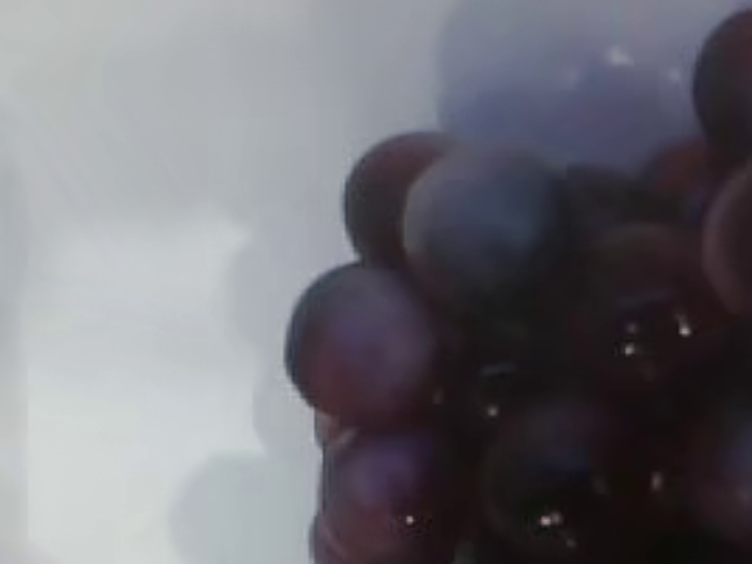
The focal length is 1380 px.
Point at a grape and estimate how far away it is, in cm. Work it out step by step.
Pixel: (363, 346)
Endpoints: (355, 425), (369, 269)
Size in the image = √((369 - 355)² + (425 - 269)²) = 157 px
Actual size ≈ 1.7 cm
Depth = focal length × actual size / size in the image = 1380 × 1.7 / 157 = 14.9 cm
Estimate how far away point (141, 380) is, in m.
0.19
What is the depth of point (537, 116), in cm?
18.5
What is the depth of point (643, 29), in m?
0.18
